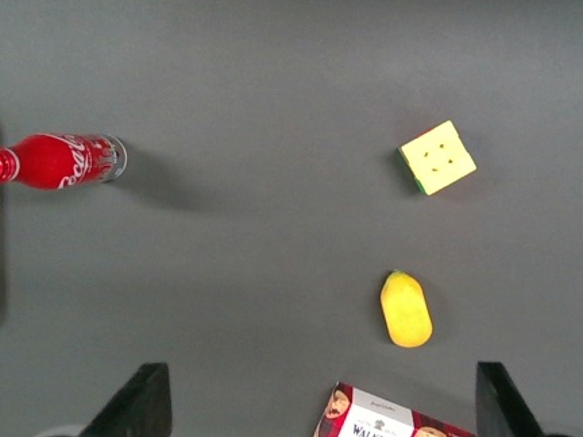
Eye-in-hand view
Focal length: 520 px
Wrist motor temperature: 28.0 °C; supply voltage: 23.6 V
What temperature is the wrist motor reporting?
The wrist motor is reporting 28.0 °C.
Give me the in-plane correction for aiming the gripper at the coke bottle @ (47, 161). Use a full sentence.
In the plane perpendicular to the gripper's axis, the tool must move to align with the coke bottle @ (47, 161) by 0.230 m to the left and 0.046 m up.
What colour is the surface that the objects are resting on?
Grey
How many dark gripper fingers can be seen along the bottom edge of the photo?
Two
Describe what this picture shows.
A robot's gripper camera looks down on a plain surface with a soft drink bottle, a puzzle-like cube, a mango-like object and a partly visible cookie box.
